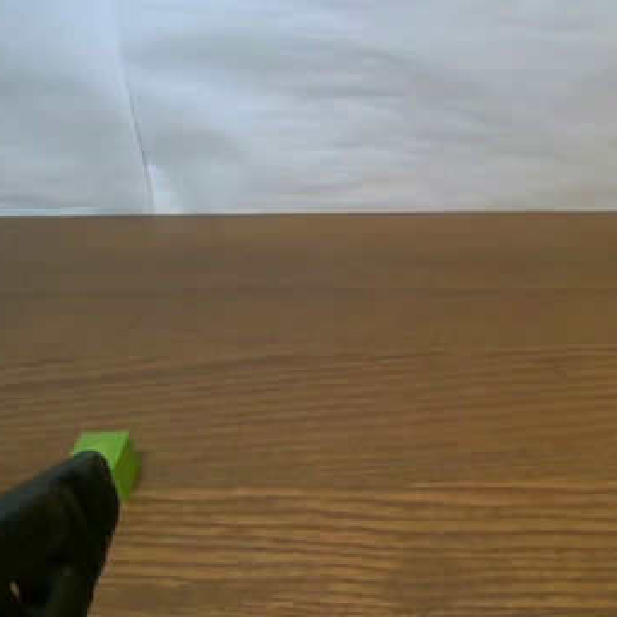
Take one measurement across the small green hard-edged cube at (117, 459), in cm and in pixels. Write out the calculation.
Physical size ≈ 3.7 cm
Endpoints: (87, 433), (137, 477)
Apparent size = √((137 − 87)² + (477 − 433)²) = 67 px
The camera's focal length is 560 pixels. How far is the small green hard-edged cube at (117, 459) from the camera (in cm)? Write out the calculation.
Distance = focal length × physical size / apparent size = 560 × 3.7 / 67 = 30.9 cm
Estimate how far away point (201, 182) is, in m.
0.607
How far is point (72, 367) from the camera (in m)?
0.397
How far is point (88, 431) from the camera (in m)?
0.345
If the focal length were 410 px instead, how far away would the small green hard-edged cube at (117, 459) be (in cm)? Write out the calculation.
Distance = focal length × physical size / apparent size = 410 × 3.7 / 67 = 22.6 cm
